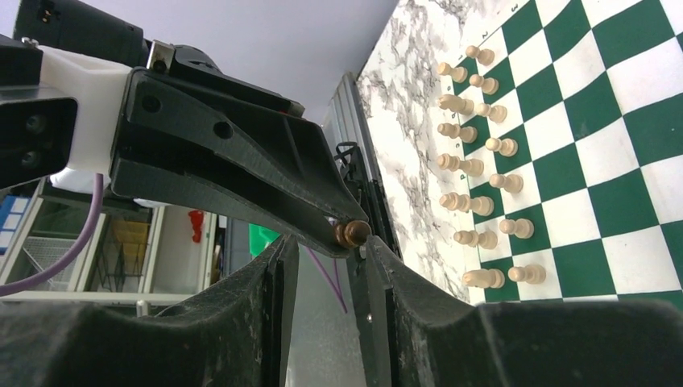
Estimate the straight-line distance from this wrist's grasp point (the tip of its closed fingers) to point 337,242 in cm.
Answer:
2.9

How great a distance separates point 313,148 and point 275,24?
0.503 metres

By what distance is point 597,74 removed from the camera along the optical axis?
251mm

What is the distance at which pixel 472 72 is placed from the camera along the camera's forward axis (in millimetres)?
374

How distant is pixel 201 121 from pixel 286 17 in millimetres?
521

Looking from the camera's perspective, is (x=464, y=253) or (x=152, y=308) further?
(x=152, y=308)

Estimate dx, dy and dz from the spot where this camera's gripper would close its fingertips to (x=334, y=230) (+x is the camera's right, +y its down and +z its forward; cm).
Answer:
(0.1, -0.1, 3.0)

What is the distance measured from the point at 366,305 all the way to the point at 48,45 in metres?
0.452

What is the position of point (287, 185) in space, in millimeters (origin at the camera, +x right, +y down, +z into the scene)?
(-27, -5, 169)

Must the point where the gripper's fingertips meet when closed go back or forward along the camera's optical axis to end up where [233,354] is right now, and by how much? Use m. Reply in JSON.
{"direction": "back", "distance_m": 0.086}

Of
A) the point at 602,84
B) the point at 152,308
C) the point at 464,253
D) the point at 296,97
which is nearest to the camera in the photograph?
the point at 602,84

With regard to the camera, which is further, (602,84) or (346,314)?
(346,314)

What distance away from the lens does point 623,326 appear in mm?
32

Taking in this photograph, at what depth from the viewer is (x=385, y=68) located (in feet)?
1.849

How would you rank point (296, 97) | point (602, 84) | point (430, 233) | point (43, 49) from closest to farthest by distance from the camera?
point (43, 49) → point (602, 84) → point (430, 233) → point (296, 97)

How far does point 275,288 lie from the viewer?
0.317ft

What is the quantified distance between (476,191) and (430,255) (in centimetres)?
9.7

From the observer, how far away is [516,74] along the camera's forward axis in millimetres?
320

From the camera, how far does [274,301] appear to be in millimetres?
95

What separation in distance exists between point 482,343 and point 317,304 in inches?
27.32

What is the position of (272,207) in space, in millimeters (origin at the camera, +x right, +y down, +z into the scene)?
(-36, 6, 181)

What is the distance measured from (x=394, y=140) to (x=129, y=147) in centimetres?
38.6

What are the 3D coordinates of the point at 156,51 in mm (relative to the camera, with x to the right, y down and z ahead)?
(-88, -68, 164)

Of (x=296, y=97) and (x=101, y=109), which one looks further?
(x=296, y=97)

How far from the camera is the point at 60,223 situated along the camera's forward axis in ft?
6.553

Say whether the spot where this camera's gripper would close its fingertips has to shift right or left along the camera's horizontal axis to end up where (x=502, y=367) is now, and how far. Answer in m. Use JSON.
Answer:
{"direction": "right", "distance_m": 0.019}

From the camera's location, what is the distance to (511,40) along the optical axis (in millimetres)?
330
